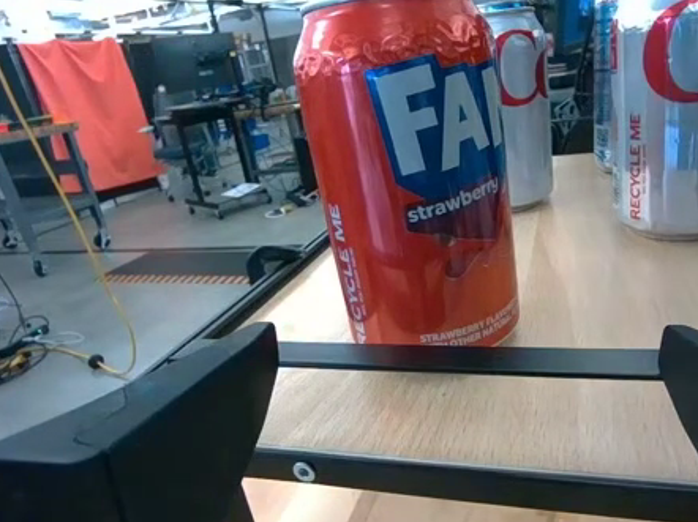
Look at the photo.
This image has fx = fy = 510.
**Question:** If sunlight bounced off a mirror at the red strawberry can located at (394, 60) and landed on the silver can located at (520, 60), which way in the frame would the reflected light travel, left or right?
**Answer:** right

**Question:** Does moving the silver can located at (520, 60) rightward, as the camera sees it, eat into the gap between it and the red strawberry can located at (394, 60)?
**Answer:** no

